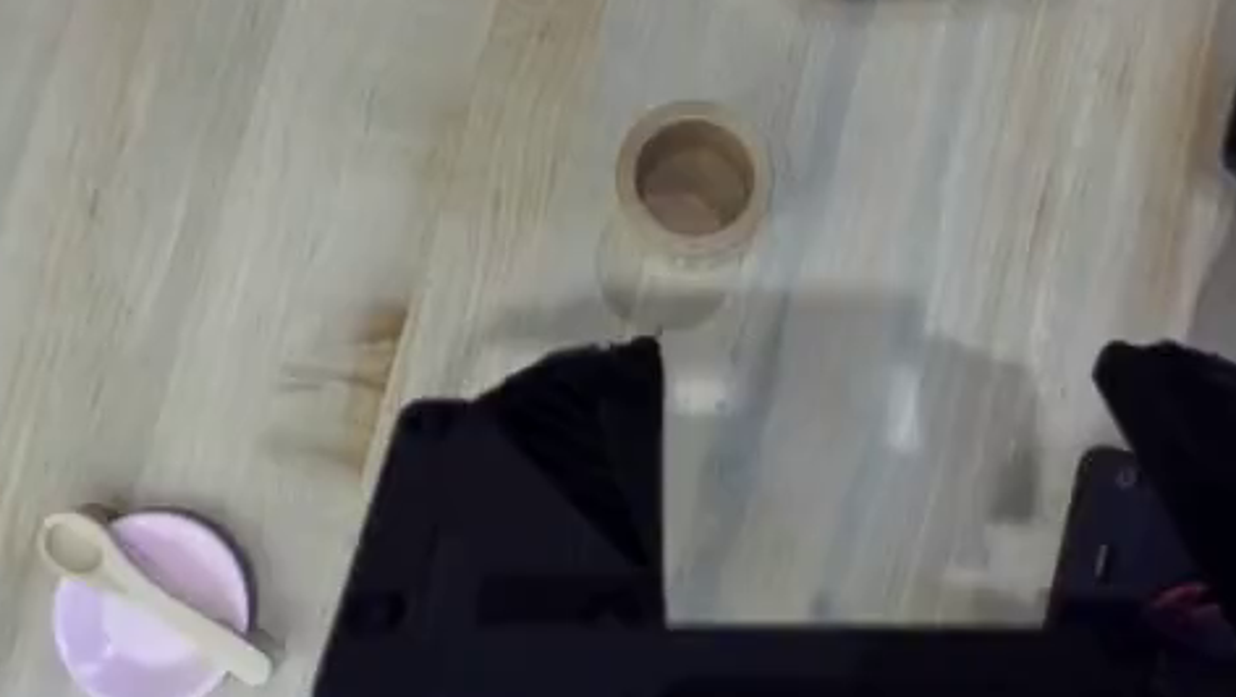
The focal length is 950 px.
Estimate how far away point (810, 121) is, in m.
0.41
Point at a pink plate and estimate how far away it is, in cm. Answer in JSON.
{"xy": [140, 672], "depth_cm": 38.4}
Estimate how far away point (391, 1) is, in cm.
41.6
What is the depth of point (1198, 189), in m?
0.40
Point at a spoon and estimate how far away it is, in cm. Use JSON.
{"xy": [82, 554], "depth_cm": 38.0}
